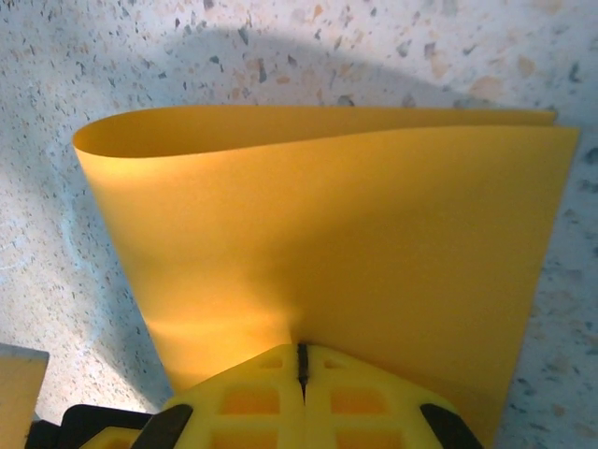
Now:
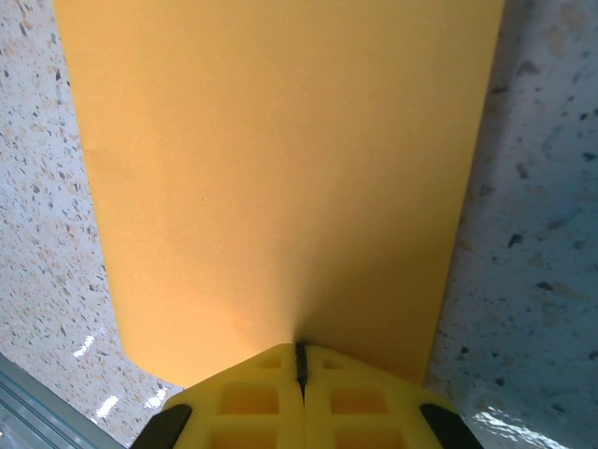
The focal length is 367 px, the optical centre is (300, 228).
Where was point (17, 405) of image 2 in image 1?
out of view
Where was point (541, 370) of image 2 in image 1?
out of view
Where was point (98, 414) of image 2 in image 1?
out of view
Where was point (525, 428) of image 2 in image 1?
out of view
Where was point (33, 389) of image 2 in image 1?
out of view
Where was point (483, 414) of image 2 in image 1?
out of view
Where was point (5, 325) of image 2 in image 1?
out of view
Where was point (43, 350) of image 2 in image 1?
out of view
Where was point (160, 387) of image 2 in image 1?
out of view
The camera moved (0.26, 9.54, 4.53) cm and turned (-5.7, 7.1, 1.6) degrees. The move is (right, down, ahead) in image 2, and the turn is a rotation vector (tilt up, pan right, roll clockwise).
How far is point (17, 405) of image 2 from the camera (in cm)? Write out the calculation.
In image 1: out of view, so can't triangulate
Estimated depth ≈ 25.9 cm
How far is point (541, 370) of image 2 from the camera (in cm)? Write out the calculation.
In image 1: out of view, so can't triangulate
Estimated depth ≈ 6.4 cm
